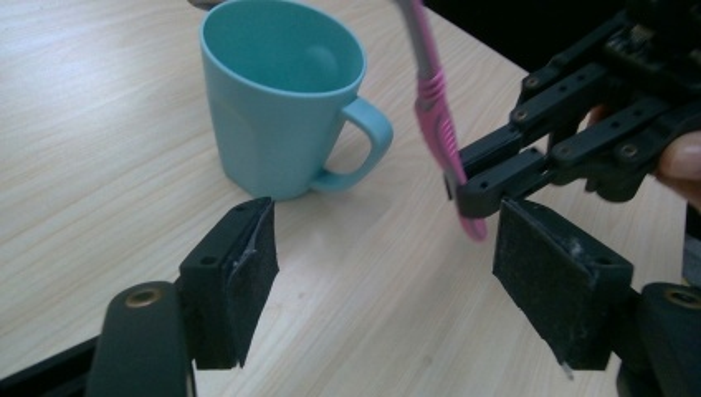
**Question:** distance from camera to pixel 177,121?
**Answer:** 26.8 centimetres

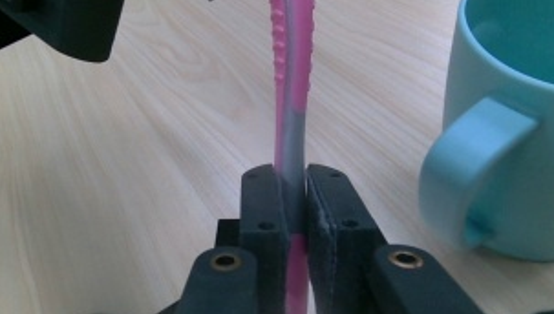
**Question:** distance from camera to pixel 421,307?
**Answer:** 5.7 centimetres

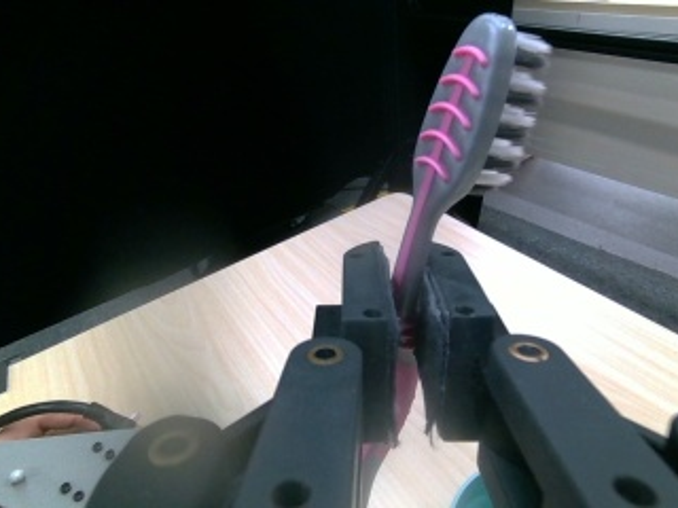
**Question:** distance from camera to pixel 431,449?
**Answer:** 34.5 centimetres

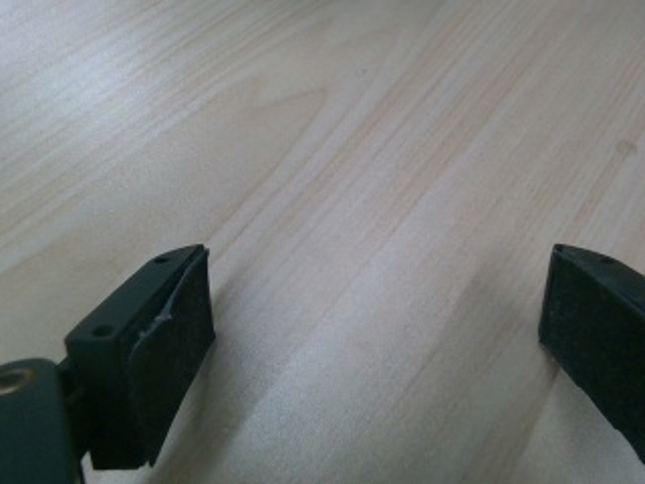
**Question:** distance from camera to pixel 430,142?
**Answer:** 13.2 centimetres

